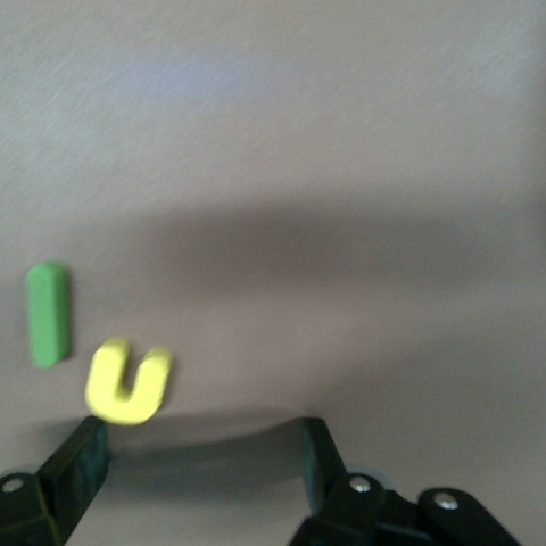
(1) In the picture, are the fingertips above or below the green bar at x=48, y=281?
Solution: below
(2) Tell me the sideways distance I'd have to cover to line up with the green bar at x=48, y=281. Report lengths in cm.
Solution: 4.7 centimeters left
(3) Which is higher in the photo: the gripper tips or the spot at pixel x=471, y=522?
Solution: the gripper tips
